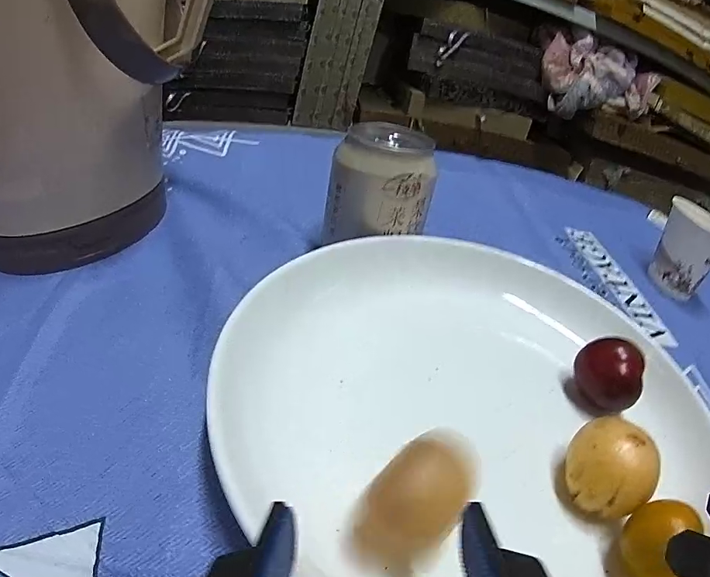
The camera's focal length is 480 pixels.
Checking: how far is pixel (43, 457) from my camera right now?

6.6in.

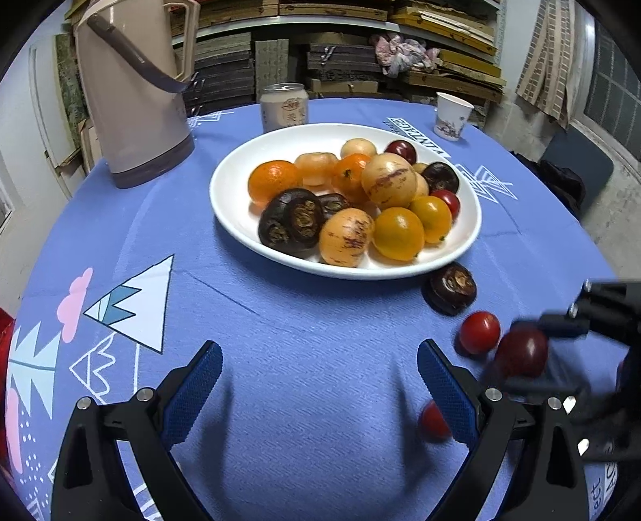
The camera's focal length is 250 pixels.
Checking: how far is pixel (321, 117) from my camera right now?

16.2in.

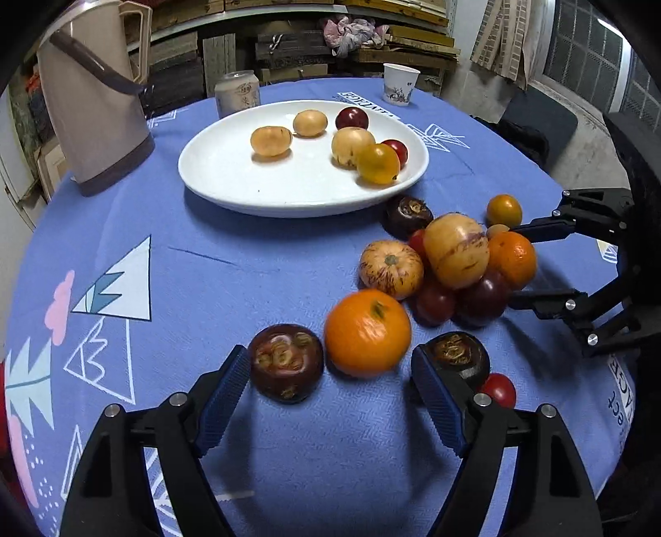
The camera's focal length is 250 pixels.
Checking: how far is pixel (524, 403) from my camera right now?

4.8in.

